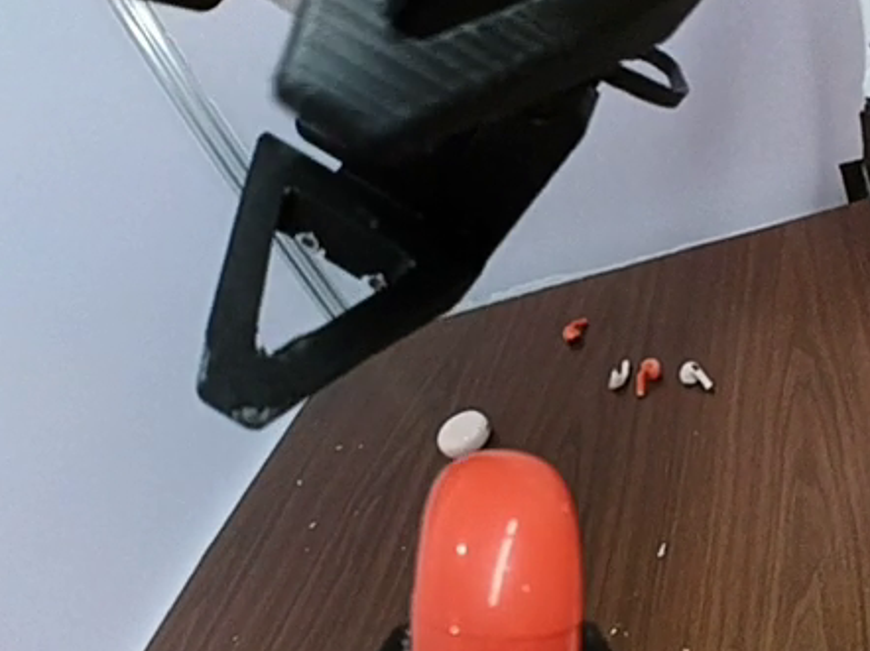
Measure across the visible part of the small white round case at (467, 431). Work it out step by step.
Actual span ≈ 5.1 cm
Endpoints: (437, 446), (488, 421)
Span in pixels = √((488 - 437)² + (446 - 421)²) = 57 px
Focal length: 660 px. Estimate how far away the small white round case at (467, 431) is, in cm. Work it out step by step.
Depth = focal length × actual span / span in pixels = 660 × 5.1 / 57 = 59.1 cm
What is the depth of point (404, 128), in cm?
6.4
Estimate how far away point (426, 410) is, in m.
0.675
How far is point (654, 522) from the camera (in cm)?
41.3
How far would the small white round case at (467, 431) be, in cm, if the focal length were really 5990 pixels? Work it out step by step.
Depth = focal length × actual span / span in pixels = 5990 × 5.1 / 57 = 535.9 cm
